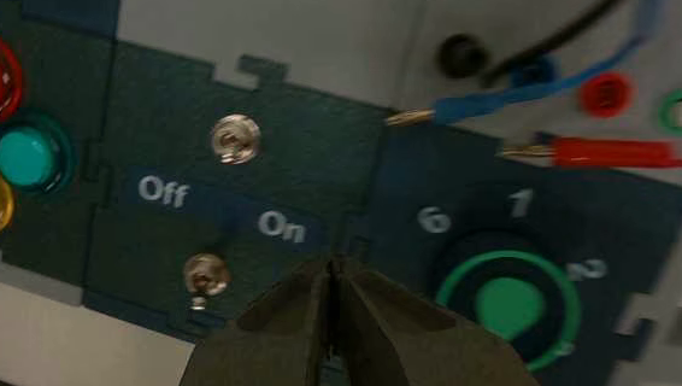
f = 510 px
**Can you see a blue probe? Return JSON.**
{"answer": true}

